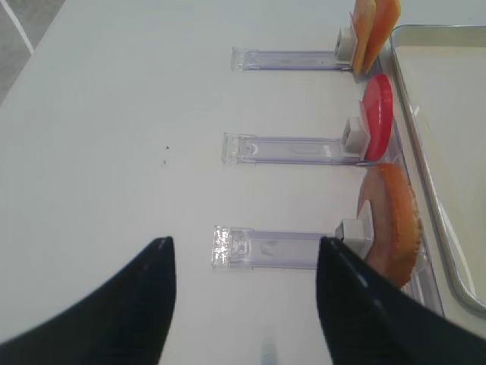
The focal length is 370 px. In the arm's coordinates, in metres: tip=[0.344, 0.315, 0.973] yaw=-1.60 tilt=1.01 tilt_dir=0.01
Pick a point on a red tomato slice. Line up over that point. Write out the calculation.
Red tomato slice: pixel (378, 95)
Spot straight below the gripper: (260, 363)
Error right in the image ≈ 0.115 m
Error up in the image ≈ 0.200 m
Image right, in the arm's axes = (cos(yaw), sin(yaw)) = (cos(-1.60), sin(-1.60)) = (-0.029, -1.000)
Image up, in the arm's axes = (-sin(yaw), cos(yaw)) = (1.000, -0.029)
Move = error right * image right + error up * image up = 0.115 * (-0.029, -1.000) + 0.200 * (1.000, -0.029) = (0.197, -0.121) m
Goal = tip + move = (0.344, 0.315) + (0.197, -0.121) = (0.541, 0.194) m
Distance to move = sqrt(0.197^2 + (-0.121)^2) = 0.231 m
Lined up before the move (within 0.02 m)? 0.231 >= 0.02, so no
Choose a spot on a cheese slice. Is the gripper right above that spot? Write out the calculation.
Cheese slice: pixel (387, 19)
Spot straight below the gripper: (260, 363)
Error right in the image ≈ 0.153 m
Error up in the image ≈ 0.319 m
Image right, in the arm's axes = (cos(yaw), sin(yaw)) = (cos(-1.60), sin(-1.60)) = (-0.029, -1.000)
Image up, in the arm's axes = (-sin(yaw), cos(yaw)) = (1.000, -0.029)
Move = error right * image right + error up * image up = 0.153 * (-0.029, -1.000) + 0.319 * (1.000, -0.029) = (0.315, -0.162) m
Goal = tip + move = (0.344, 0.315) + (0.315, -0.162) = (0.659, 0.153) m
Distance to move = sqrt(0.315^2 + (-0.162)^2) = 0.354 m
Lined up (within 0.02 m)? 0.354 >= 0.02, so no
